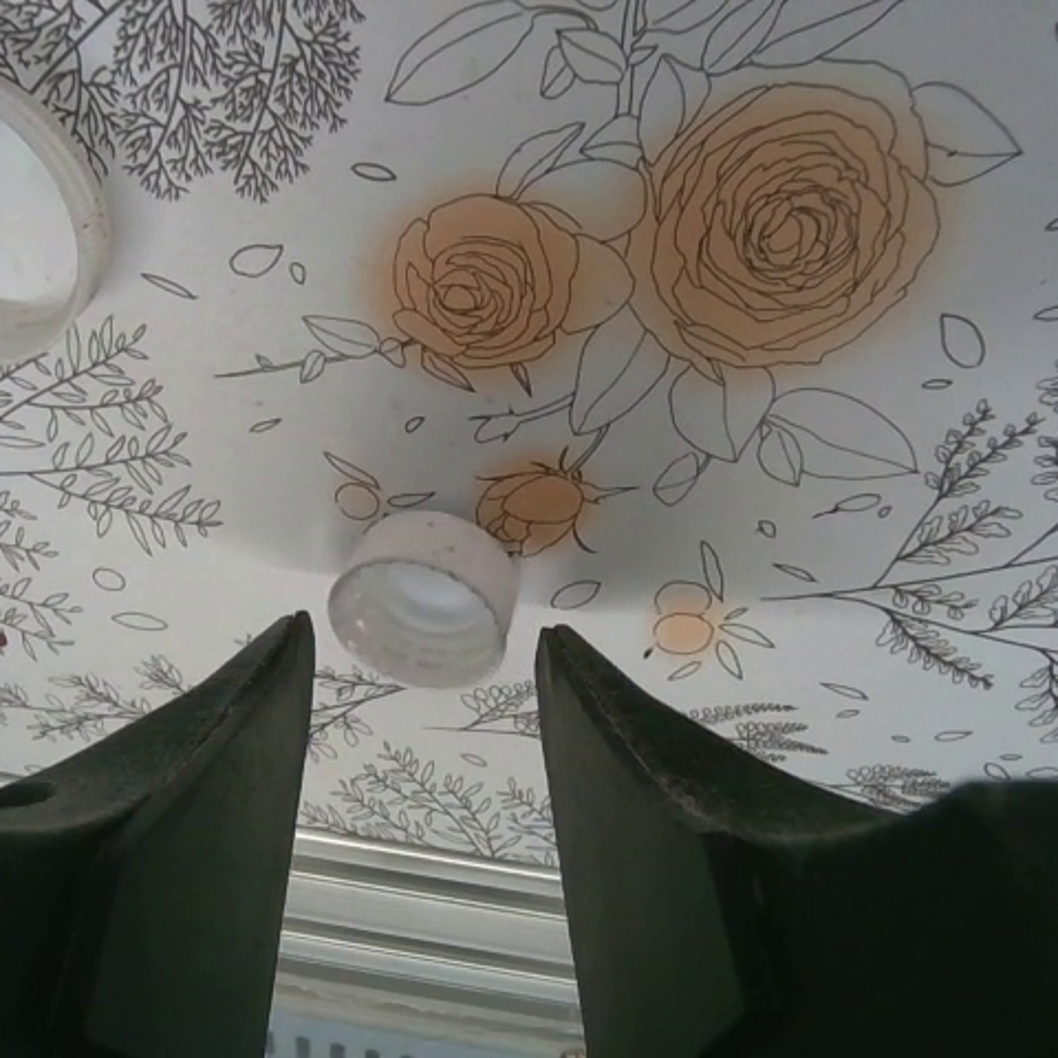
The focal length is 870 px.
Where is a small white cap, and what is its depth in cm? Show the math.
Location: (424, 594)
Opposite edges: (399, 678), (452, 517)
Span in pixels = √((452 − 399)² + (678 − 517)²) = 169 px
Actual span ≈ 3.1 cm
Distance = focal length × actual span / span in pixels = 870 × 3.1 / 169 = 16.0 cm
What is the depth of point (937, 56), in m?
0.103
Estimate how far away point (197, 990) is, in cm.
7.9
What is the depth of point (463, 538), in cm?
14.6
